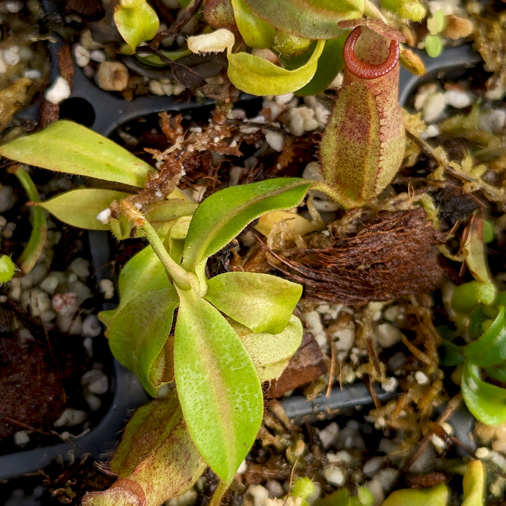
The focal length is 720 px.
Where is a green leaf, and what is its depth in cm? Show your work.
Pixel: (215, 384)
Edges: (192, 290), (233, 477)
Span in pixels = √((233 - 192)² + (477 - 290)²) = 191 px
True span ≈ 2.9 cm
Distance = focal length × true span / span in pixels = 720 × 2.9 / 191 = 10.9 cm
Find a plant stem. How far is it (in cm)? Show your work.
Pixel: (35, 220)
Edges: (19, 164), (32, 268)
Span in pixels = √((32 - 19)² + (268 - 164)²) = 105 px
True span ≈ 1.9 cm
Distance = focal length × true span / span in pixels = 720 × 1.9 / 105 = 13.0 cm
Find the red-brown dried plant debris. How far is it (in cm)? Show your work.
Pixel: (371, 261)
Edges: (290, 278), (444, 240)
Span in pixels = √((444 - 290)² + (278 - 240)²) = 159 px
True span ≈ 2.9 cm
Distance = focal length × true span / span in pixels = 720 × 2.9 / 159 = 13.1 cm
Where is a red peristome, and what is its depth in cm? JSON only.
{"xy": [366, 66], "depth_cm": 11.5}
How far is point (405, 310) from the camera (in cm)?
14.3
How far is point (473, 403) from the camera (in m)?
0.132
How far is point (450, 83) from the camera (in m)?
0.147
